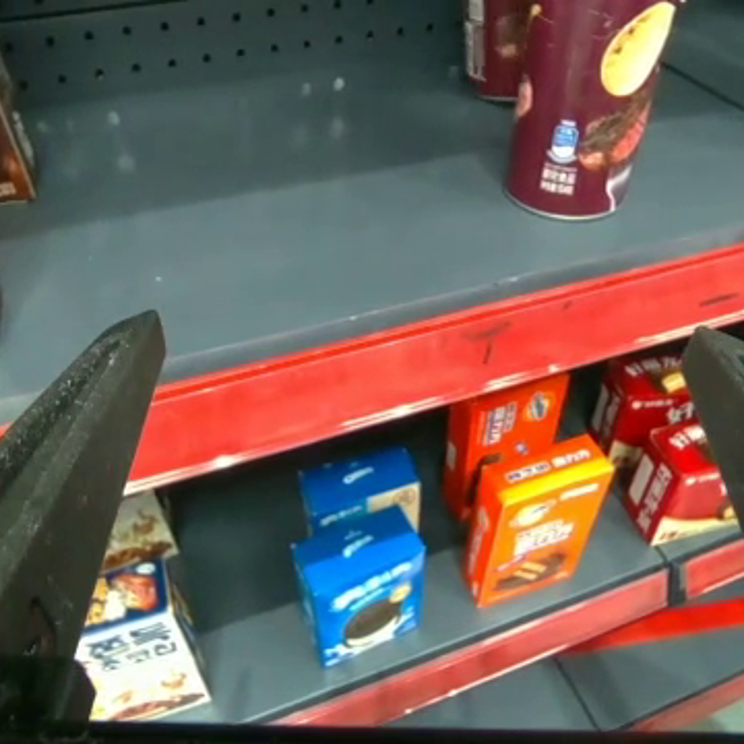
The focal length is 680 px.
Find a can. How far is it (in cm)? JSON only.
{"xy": [598, 40], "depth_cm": 29.7}
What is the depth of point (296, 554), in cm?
53.3
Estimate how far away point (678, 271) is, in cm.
33.9
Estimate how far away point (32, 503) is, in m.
0.082
